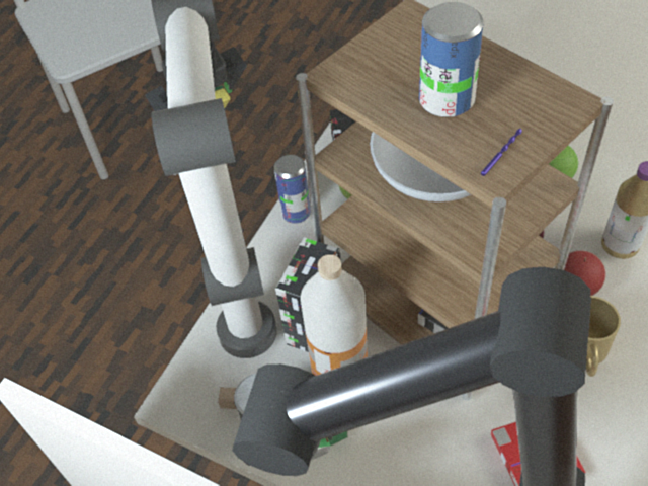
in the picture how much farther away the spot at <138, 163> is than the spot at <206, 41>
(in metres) 1.76 m
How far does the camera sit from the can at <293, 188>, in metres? 1.45 m
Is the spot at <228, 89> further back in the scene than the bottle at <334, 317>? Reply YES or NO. YES
